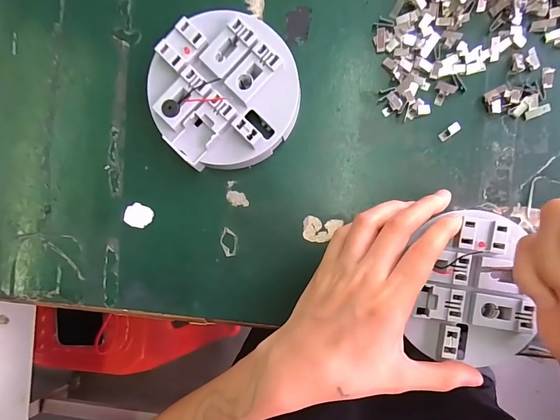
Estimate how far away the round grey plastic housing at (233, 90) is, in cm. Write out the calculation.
Opposite edges: (223, 9), (223, 169)
Real size ≈ 11.2 cm
Apparent size = 169 − 9 = 160 px
Focal length ≈ 340 px
Depth = focal length × real size ÷ apparent size = 340 × 11.2 ÷ 160 = 23.8 cm
